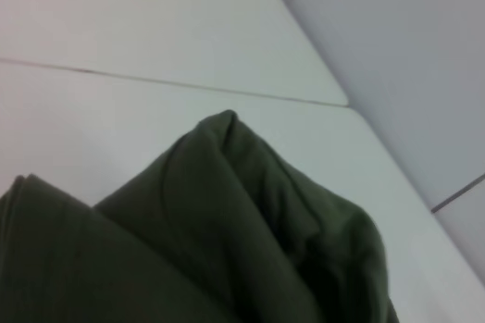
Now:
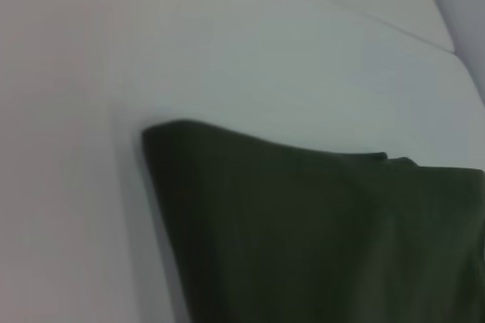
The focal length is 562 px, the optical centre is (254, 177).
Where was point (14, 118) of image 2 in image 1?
out of view
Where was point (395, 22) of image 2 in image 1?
[279, 93]
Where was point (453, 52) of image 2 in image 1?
[347, 105]
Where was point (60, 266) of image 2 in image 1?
out of view
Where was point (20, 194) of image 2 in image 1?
out of view
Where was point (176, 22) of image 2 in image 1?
[22, 162]
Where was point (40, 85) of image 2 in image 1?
out of view
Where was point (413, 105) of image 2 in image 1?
[307, 171]
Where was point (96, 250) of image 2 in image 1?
out of view
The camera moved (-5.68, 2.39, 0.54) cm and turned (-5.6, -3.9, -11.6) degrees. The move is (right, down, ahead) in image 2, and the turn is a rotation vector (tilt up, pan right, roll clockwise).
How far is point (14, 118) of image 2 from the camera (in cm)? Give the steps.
Match in image 1: out of view, so can't triangulate
Depth by eye ≈ 21.7 cm
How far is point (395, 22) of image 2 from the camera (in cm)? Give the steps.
Match in image 1: (279, 93)
Lens distortion: small
Corrected for the turn = (279, 93) rotated by (5.6, 3.9, 11.6) degrees = (341, 46)
Disparity in x = 341 - 395 = -54 px
Pixels from centre = 341 - 254 = 87 px
Depth = (focal length * move right - pixels from centre * move ahead) / disparity = (562 * (-5.68) - 87 * 0.54) / (-54) = (-3192.16 - 46.98) / (-54) = -3239.14 / (-54) = 60.0 cm
